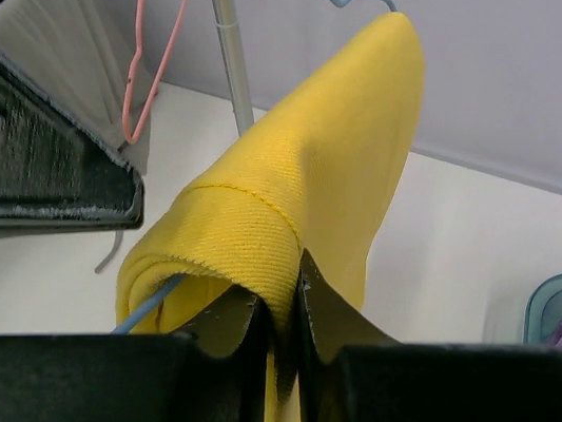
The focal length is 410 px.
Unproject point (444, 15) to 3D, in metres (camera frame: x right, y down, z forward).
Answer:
(0.211, -0.253, 0.517)

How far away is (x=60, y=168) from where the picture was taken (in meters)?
0.088

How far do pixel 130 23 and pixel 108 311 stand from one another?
52.9cm

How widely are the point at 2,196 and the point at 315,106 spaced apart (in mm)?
108

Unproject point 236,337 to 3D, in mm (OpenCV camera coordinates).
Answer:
(-8, 23, 75)

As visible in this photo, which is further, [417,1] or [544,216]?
[544,216]

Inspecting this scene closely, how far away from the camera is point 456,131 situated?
2.090 feet

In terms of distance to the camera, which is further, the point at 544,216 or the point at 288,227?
the point at 544,216

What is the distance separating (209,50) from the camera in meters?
0.719

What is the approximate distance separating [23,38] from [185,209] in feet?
1.531

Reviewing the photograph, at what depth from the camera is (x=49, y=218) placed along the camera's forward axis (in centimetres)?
8.7

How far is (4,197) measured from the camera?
0.272 ft

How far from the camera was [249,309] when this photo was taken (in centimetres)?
9.1

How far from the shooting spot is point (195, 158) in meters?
0.667

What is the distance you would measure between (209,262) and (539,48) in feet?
1.858

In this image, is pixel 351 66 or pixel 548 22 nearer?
pixel 351 66

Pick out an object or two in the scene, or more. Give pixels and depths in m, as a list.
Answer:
- yellow trousers [320, 153]: 0.151 m

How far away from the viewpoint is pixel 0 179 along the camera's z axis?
0.274 ft
